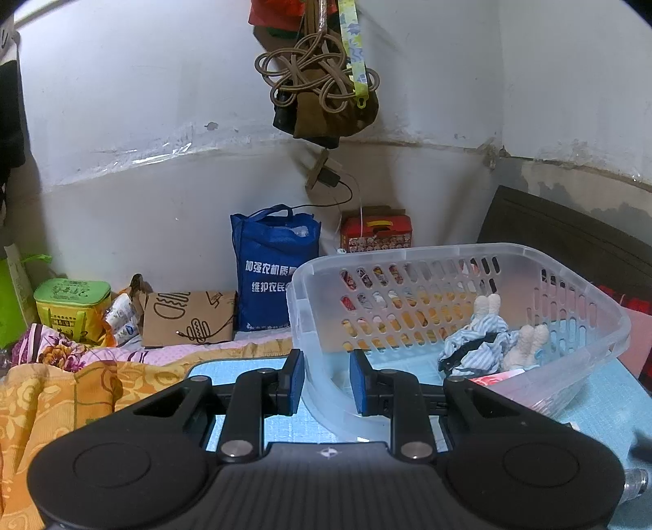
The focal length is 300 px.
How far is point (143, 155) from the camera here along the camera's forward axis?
72.9 centimetres

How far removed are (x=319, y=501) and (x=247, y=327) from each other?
36.45 inches

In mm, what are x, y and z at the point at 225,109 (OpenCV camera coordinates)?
(-299, -538, 759)

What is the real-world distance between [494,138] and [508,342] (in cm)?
123.4

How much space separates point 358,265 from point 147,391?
25.45 inches

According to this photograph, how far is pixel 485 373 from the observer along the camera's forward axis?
264 mm

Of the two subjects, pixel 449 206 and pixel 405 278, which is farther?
pixel 449 206

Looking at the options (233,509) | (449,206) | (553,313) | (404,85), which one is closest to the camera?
(233,509)

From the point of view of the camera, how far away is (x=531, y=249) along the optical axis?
0.297 meters

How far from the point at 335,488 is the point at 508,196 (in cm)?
140.6

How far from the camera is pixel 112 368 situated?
618 millimetres

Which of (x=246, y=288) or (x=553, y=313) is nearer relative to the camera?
(x=553, y=313)

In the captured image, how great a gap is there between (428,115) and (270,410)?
1191 millimetres

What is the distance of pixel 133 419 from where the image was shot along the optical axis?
64 millimetres

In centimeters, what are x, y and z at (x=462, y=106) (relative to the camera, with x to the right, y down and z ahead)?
(55.4, -74.3, 98.4)

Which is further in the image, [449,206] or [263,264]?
[449,206]

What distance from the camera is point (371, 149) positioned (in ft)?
3.173

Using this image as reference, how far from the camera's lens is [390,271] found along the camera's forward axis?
11.63 inches

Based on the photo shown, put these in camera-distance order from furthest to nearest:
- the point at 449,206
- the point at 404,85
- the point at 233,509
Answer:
the point at 449,206
the point at 404,85
the point at 233,509

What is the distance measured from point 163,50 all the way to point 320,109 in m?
0.551

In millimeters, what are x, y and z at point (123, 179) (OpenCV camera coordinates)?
(-614, -335, 731)

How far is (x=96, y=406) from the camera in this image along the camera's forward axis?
0.493 metres

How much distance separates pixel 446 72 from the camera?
900 mm
